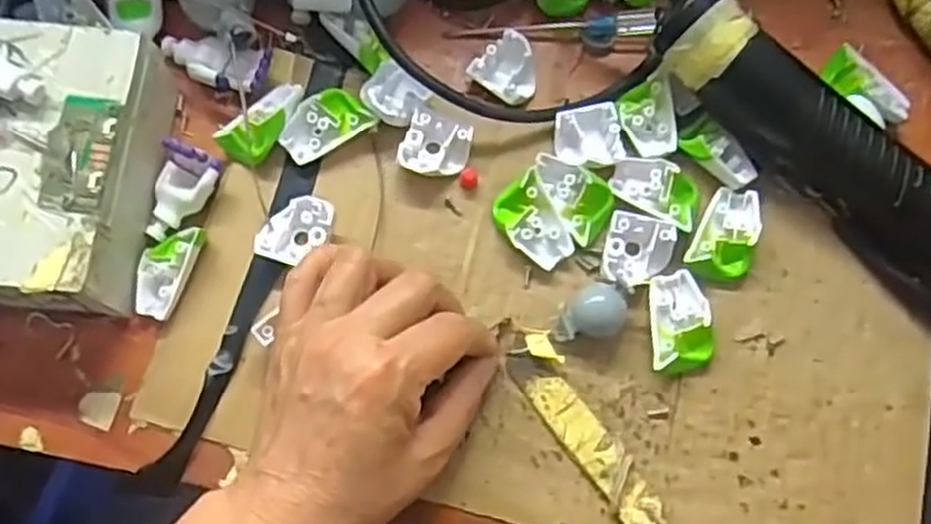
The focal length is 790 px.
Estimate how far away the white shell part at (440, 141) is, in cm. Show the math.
Opposite edges: (405, 133), (468, 160)
True size ≈ 3.3 cm
Apparent size = √((468 − 405)² + (160 − 133)²) = 69 px
Distance from the camera = focal length × true size / apparent size = 790 × 3.3 / 69 = 37.8 cm
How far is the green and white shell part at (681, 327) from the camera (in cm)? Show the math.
Opposite edges: (678, 269), (684, 371)
True size ≈ 4.7 cm
Apparent size = √((684 − 678)² + (371 − 269)²) = 102 px
Distance from the camera = focal length × true size / apparent size = 790 × 4.7 / 102 = 36.4 cm
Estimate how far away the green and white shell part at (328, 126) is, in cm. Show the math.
Opposite edges: (281, 147), (359, 99)
True size ≈ 4.4 cm
Apparent size = √((359 − 281)² + (147 − 99)²) = 92 px
Distance from the camera = focal length × true size / apparent size = 790 × 4.4 / 92 = 37.8 cm
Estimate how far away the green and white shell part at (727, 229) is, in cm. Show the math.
Opposite edges: (751, 190), (708, 280)
True size ≈ 4.7 cm
Apparent size = √((751 − 708)² + (280 − 190)²) = 100 px
Distance from the camera = focal length × true size / apparent size = 790 × 4.7 / 100 = 37.1 cm
